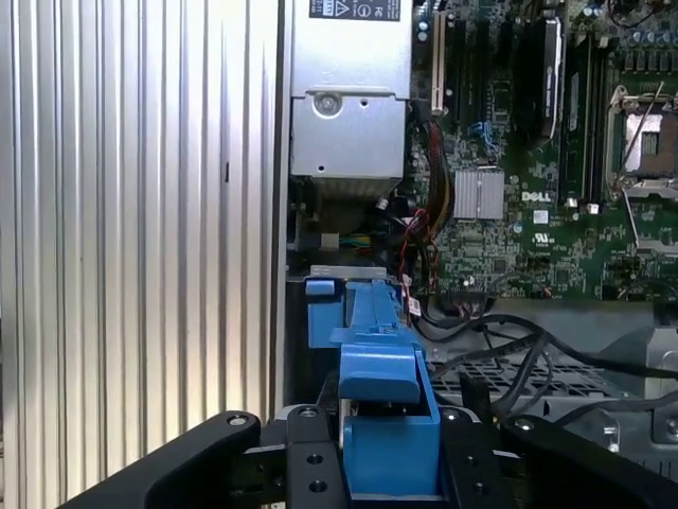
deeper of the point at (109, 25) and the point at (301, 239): the point at (109, 25)
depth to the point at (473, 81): 37.2 centimetres
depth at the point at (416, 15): 36.4 centimetres
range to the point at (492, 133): 37.4 centimetres
